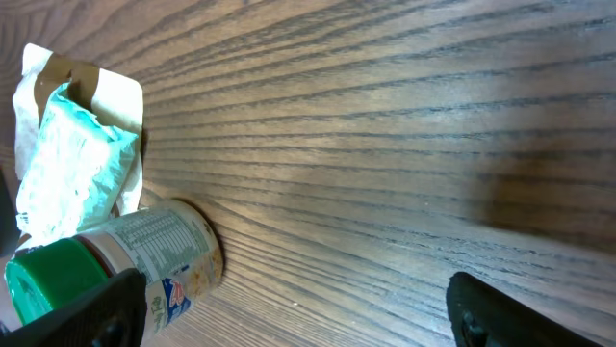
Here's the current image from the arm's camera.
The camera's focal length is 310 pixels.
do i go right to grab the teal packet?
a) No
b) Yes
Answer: a
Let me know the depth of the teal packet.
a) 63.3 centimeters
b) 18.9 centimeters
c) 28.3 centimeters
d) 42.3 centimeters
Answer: b
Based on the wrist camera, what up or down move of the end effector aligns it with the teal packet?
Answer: Up 0.5 centimeters
